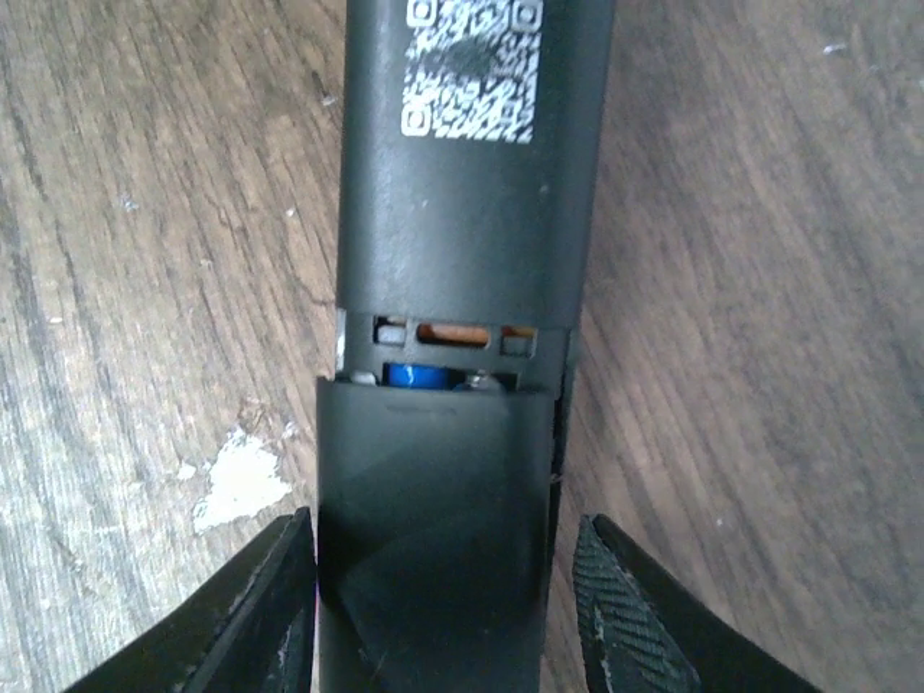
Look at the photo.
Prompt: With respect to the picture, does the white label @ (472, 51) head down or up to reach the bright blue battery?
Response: down

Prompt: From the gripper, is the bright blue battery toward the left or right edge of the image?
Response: left

